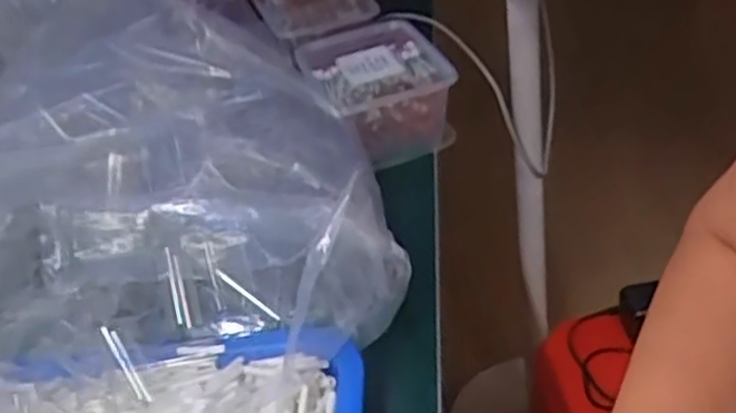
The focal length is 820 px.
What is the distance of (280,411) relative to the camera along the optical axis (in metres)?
0.452

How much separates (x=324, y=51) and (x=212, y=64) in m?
0.164

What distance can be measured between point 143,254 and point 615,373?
1.704 ft

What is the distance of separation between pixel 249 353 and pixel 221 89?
19.8 centimetres

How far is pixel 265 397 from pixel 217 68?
0.842ft

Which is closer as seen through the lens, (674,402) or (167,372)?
(674,402)

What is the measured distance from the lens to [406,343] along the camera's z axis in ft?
1.725

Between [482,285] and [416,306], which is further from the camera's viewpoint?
[482,285]

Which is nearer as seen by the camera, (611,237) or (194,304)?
(194,304)

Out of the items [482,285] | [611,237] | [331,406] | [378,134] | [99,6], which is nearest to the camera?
[331,406]

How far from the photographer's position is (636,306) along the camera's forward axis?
840mm

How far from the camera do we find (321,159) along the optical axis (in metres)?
0.584

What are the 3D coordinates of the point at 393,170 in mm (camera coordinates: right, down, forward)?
(22, -31, 702)

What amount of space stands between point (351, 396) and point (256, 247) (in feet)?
0.332

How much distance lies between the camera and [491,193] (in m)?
1.590

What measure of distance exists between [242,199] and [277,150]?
53 millimetres

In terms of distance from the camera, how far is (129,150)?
0.562 metres

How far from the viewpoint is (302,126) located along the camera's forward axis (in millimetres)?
617

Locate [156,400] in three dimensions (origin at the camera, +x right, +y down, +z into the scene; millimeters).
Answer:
(-122, 112, 475)

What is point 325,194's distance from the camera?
529 mm

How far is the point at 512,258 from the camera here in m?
1.732

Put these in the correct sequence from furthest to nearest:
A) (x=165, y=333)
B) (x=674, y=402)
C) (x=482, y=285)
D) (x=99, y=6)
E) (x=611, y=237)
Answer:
(x=611, y=237), (x=482, y=285), (x=99, y=6), (x=165, y=333), (x=674, y=402)

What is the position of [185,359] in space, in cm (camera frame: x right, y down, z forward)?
(-10.9, 9.2, 49.5)
